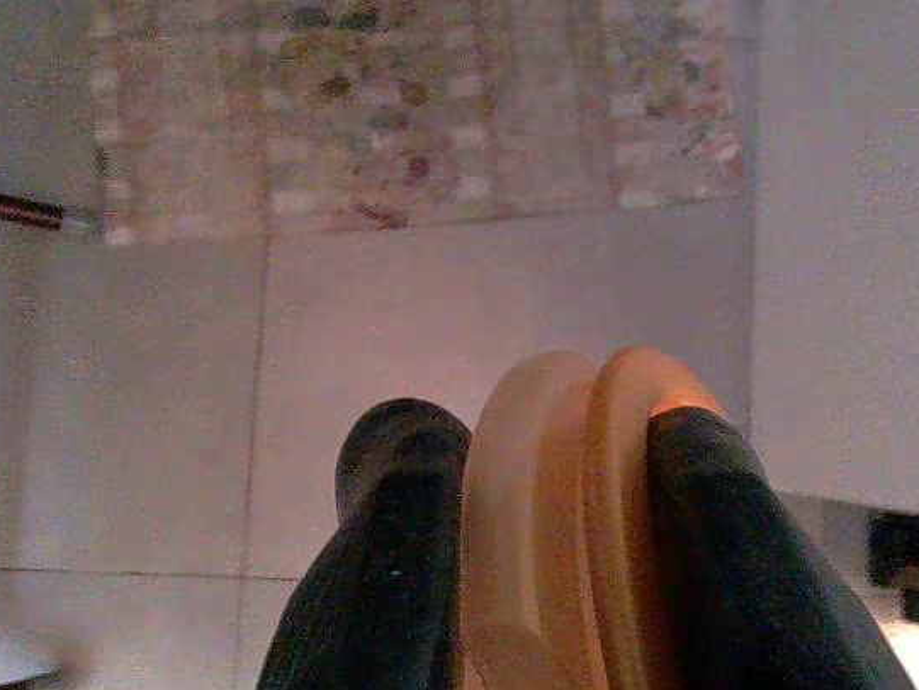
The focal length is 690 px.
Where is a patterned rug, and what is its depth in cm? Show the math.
Pixel: (253, 118)
Opposite edges: (96, 123), (727, 86)
Apparent size = √((727 − 96)² + (123 − 86)²) = 632 px
Actual size ≈ 60.6 cm
Depth = focal length × actual size / apparent size = 690 × 60.6 / 632 = 66.2 cm
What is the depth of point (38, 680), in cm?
57.6
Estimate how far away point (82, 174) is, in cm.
61.3
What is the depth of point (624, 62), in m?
0.69
